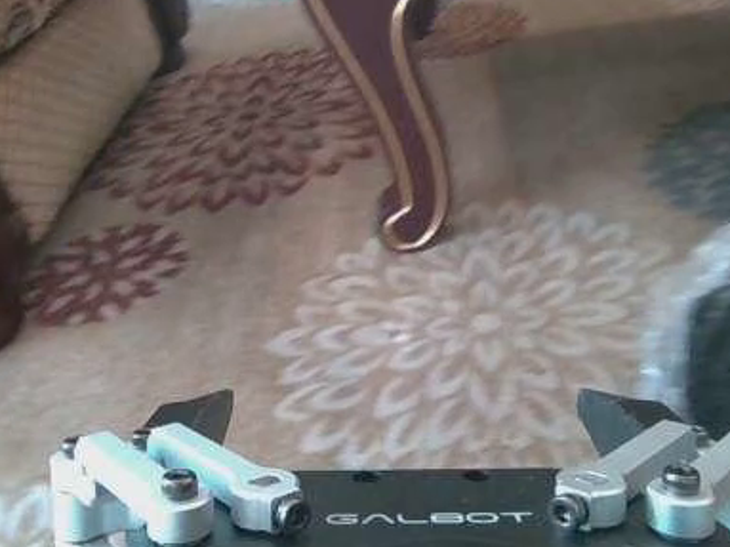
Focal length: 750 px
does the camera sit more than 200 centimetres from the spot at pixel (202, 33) no
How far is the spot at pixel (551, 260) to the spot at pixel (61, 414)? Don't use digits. fifty-five centimetres
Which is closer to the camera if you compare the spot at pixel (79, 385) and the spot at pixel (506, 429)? the spot at pixel (506, 429)
